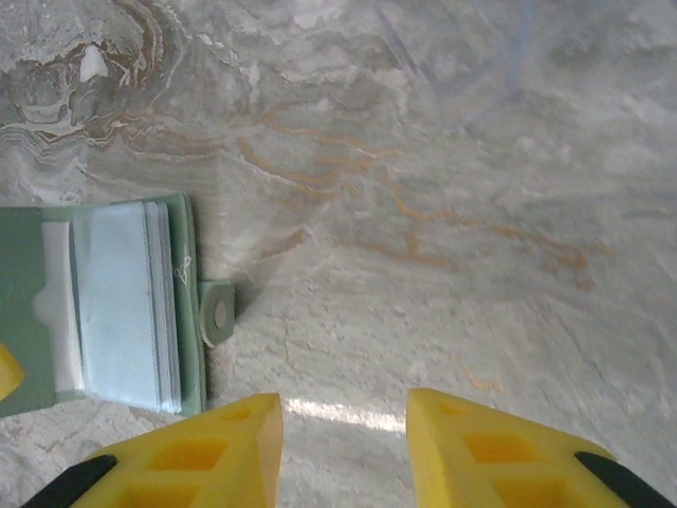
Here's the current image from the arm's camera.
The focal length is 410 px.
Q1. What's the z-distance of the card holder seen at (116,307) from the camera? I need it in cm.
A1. Somewhere near 19 cm.

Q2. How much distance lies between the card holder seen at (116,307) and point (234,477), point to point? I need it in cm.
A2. Around 16 cm, point to point.

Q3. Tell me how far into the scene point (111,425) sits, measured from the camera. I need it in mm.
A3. Depth: 223 mm.

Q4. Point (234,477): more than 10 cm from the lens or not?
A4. Nope.

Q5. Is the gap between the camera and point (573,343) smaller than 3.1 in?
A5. Nope.

